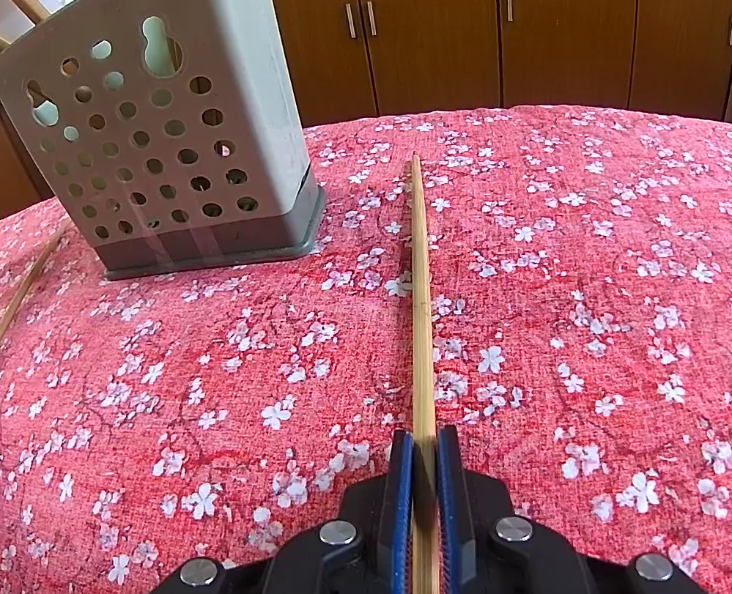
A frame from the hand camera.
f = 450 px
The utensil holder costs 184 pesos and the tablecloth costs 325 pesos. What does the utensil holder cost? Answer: The utensil holder costs 184 pesos.
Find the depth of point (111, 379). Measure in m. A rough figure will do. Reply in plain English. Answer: Measured from the camera, point (111, 379) is 0.17 m away.
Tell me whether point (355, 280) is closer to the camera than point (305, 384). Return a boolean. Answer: false
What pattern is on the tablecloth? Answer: It has small white and pale pink blossoms on a pinkish-red background.
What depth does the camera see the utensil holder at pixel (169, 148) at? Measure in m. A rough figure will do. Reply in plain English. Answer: From the viewpoint of this photo, the utensil holder at pixel (169, 148) is 0.17 m away.
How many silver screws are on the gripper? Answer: Four screws
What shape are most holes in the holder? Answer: Round
